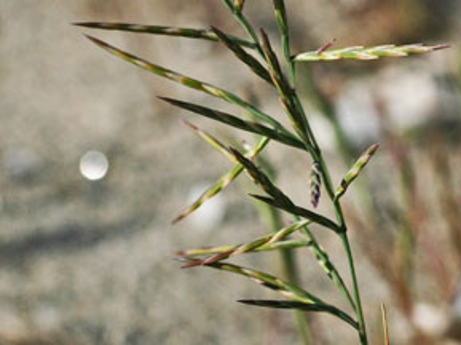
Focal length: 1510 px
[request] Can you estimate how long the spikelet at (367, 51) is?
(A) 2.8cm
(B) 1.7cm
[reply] (B)
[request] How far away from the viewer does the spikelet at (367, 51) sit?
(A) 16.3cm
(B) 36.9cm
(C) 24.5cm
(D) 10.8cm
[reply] (A)
